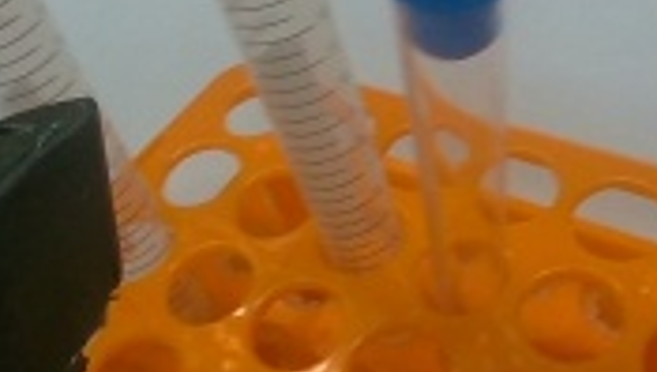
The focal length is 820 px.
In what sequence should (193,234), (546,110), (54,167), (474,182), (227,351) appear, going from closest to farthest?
1. (54,167)
2. (474,182)
3. (227,351)
4. (193,234)
5. (546,110)

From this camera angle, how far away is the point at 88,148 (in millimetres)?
90

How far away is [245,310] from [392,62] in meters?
0.135

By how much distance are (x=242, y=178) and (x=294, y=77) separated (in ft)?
0.178

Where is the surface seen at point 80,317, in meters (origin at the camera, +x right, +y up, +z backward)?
(-0.025, -0.013, -0.088)

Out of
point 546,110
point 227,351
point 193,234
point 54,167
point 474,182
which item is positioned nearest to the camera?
point 54,167

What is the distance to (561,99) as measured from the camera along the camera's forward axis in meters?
0.240

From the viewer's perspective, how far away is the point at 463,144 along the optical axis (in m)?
0.120

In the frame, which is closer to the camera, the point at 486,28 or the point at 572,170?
the point at 486,28

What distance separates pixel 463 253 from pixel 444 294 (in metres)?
0.011

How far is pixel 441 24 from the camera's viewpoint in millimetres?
99

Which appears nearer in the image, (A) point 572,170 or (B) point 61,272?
(B) point 61,272

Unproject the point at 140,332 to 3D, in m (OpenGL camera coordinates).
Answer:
(-0.035, -0.028, -0.163)

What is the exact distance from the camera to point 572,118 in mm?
234

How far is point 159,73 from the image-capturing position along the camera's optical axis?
0.301 metres

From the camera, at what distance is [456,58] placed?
0.343 ft

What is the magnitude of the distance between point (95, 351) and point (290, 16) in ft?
0.257

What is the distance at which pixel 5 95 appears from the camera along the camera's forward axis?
14.3 centimetres

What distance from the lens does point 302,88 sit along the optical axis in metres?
0.135

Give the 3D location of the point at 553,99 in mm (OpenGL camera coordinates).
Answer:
(69, 26, -241)

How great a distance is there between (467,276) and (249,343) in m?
0.043
